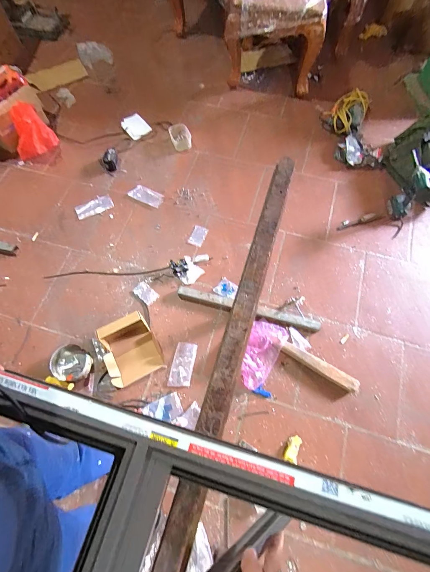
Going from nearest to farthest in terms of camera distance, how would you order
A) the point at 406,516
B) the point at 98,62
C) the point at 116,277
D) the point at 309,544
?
the point at 406,516, the point at 309,544, the point at 116,277, the point at 98,62

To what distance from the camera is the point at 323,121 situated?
178.2cm

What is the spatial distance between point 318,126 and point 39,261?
1.732 meters

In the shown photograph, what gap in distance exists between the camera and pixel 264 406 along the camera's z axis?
1.172 meters

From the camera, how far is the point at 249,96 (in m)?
1.970

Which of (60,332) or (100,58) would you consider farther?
(100,58)

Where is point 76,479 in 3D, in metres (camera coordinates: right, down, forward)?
(-0.358, 0.503, 0.759)

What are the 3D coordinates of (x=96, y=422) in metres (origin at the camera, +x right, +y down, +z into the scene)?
(-0.140, 0.162, 0.346)

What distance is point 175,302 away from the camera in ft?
4.436

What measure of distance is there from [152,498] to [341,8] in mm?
2652

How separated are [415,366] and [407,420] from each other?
224 millimetres

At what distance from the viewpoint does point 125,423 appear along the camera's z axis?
0.344 m

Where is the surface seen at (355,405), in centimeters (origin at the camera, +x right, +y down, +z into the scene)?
(56.2, 47.8, 117.3)

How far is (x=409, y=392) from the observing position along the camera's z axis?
1193 mm

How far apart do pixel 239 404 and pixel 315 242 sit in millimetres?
865

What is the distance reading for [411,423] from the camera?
114.8 cm

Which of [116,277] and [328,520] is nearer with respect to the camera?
[328,520]

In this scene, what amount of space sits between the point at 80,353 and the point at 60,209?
0.796 metres

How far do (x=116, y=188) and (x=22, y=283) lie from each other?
2.226 feet

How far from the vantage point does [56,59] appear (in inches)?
76.82

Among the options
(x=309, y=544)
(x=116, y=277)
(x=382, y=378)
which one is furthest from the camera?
(x=116, y=277)

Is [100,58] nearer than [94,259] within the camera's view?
No

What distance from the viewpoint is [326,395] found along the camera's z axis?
1.199 m
